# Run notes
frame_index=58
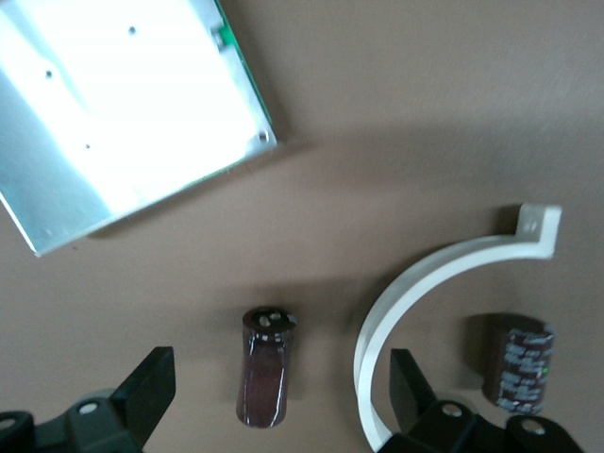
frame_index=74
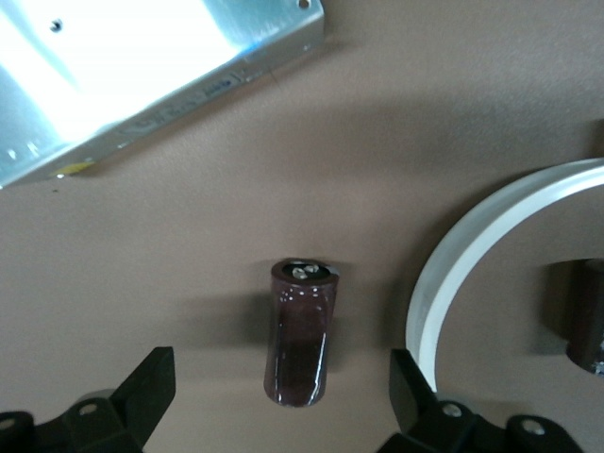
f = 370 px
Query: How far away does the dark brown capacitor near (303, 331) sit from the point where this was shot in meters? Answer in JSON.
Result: {"value_m": 0.155}
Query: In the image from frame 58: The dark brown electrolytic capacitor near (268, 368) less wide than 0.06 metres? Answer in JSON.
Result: {"value": true}
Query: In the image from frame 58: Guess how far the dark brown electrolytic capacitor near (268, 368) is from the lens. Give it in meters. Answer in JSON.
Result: {"value_m": 0.196}
